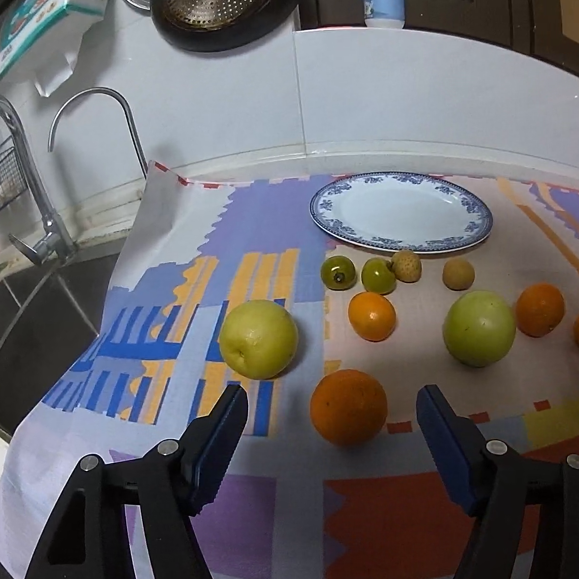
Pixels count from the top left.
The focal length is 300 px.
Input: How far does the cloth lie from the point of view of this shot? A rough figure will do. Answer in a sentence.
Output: The camera is 123 mm from the cloth.
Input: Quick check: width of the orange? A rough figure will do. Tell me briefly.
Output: 39 mm, roughly.
